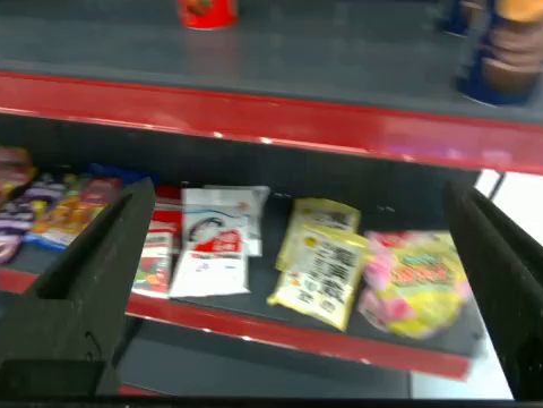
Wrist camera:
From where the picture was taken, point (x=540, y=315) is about 3 inches away.
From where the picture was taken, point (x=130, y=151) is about 33 inches away.
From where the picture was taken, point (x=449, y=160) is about 12 inches away.
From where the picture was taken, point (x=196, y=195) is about 30 inches away.
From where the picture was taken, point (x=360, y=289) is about 26 inches away.
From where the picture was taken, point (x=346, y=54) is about 15 inches away.
